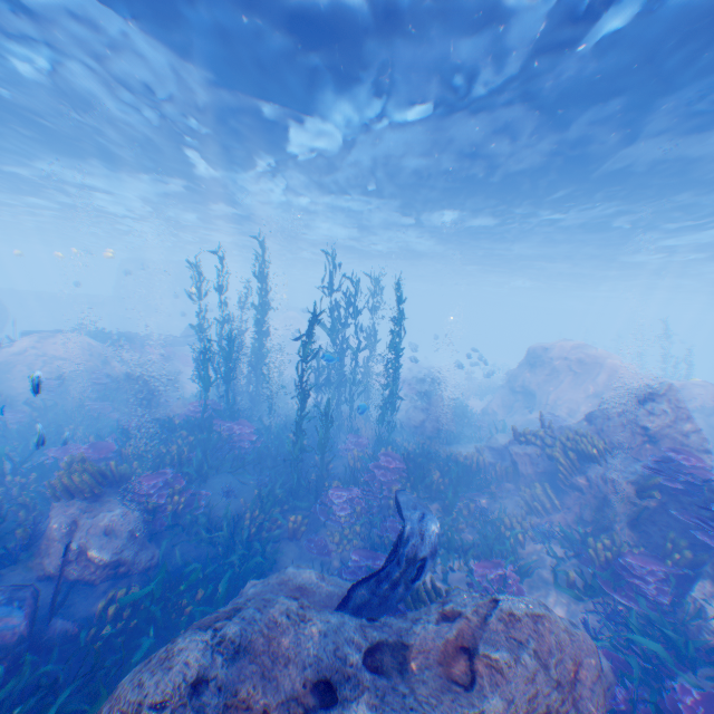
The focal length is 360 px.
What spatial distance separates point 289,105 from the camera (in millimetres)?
12094

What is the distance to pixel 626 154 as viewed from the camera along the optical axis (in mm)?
13273

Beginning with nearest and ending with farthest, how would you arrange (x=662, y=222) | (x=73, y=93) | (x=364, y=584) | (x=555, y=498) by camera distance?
(x=364, y=584) < (x=555, y=498) < (x=73, y=93) < (x=662, y=222)

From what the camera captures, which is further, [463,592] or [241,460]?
[241,460]

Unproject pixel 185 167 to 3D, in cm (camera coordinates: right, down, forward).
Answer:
(-882, -974, 1839)

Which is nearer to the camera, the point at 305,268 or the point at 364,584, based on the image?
the point at 364,584

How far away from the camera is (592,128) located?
38.9 feet

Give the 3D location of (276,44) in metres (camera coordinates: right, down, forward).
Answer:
(-2.13, -8.23, 9.39)

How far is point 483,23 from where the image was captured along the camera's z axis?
821 centimetres

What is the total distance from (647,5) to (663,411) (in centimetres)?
943

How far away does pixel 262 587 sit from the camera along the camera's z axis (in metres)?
6.80

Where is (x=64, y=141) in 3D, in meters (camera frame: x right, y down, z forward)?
(-13.54, -9.98, 16.50)

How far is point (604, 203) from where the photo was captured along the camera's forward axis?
18.1 meters

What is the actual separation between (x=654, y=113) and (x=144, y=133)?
18546 millimetres

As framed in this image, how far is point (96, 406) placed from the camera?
1625 centimetres

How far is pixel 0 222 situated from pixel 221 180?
36.1m

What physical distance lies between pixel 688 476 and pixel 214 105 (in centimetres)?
1729

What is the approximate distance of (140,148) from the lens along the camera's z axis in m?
16.6

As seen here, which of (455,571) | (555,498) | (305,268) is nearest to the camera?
(455,571)

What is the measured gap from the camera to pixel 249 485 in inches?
449

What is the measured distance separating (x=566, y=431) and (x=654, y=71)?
31.9 feet

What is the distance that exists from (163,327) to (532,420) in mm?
39463

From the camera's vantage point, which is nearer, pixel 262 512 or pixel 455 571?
pixel 455 571
